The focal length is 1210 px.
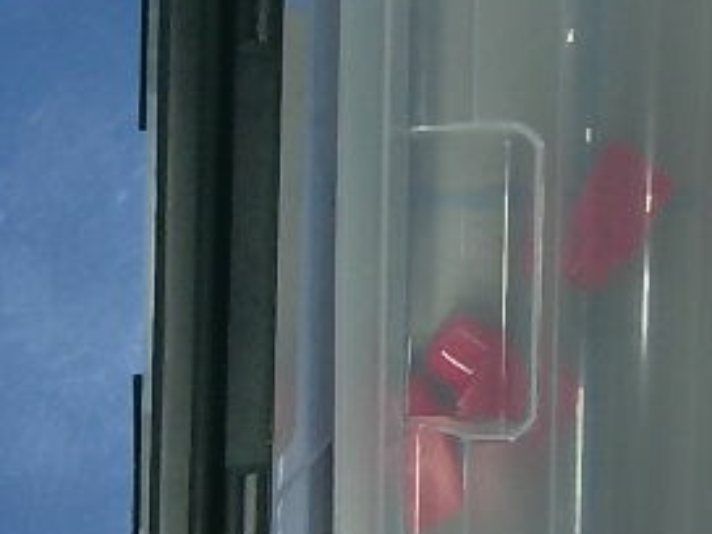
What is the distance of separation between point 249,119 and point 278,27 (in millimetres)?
26

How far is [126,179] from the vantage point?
501 mm

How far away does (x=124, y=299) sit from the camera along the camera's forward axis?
508 millimetres

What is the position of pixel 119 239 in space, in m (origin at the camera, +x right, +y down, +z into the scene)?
(-0.095, -0.012, 0.505)

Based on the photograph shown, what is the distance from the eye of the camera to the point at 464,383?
470 mm

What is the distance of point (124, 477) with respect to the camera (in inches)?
20.39

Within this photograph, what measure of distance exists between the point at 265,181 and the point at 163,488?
0.281 ft

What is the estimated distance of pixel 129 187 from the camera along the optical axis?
0.502 metres

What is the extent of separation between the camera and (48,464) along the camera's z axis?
522 mm

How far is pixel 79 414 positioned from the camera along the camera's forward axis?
517 millimetres

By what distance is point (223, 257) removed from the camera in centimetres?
33.2

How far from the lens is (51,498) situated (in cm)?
52.4

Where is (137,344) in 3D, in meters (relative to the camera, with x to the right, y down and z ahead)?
(-0.088, 0.031, 0.508)

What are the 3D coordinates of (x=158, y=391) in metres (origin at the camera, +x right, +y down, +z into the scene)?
(-0.052, 0.033, 0.332)
